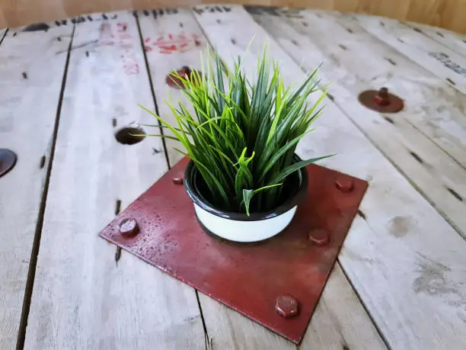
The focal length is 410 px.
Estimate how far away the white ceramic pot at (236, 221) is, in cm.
51.5
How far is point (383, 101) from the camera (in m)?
0.822
